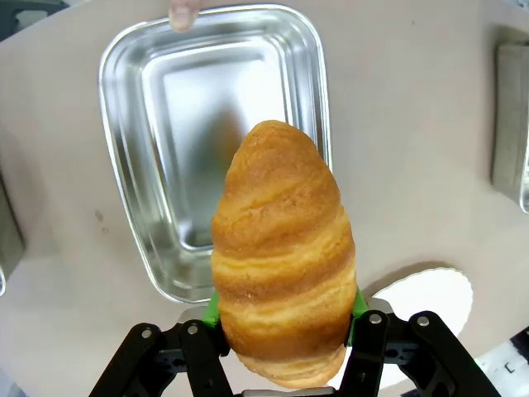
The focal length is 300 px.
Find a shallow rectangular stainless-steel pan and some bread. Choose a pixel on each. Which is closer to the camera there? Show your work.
Shallow rectangular stainless-steel pan: pixel (183, 95), depth ≈ 19.6 cm
Bread: pixel (283, 255), depth ≈ 9.6 cm
Compare the depths: 9.6 < 19.6
Answer: bread
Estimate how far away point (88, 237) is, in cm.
23.0
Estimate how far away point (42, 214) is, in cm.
21.5
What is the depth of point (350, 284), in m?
0.106
